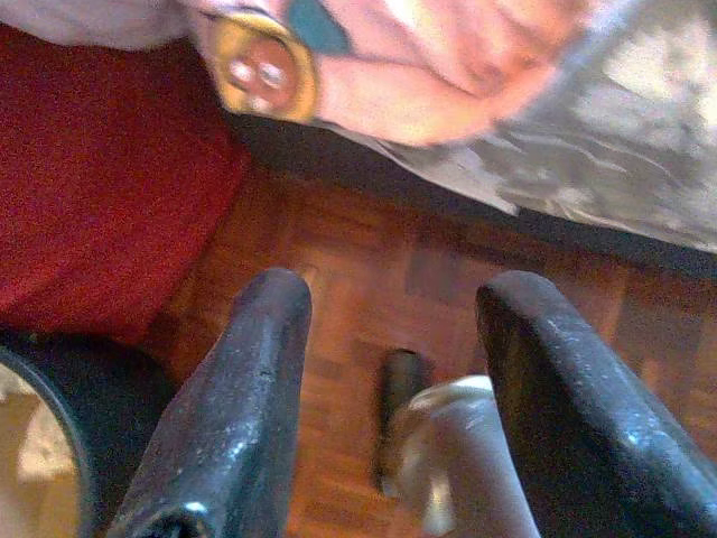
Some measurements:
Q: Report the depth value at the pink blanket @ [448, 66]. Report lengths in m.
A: 0.273 m
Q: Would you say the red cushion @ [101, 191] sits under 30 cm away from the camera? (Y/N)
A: N
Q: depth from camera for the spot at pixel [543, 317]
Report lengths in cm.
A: 7.5 cm
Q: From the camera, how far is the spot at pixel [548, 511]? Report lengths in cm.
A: 6.9 cm
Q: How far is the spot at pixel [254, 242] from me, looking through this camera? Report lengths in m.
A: 0.685 m
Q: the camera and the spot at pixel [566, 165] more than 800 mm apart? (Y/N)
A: N
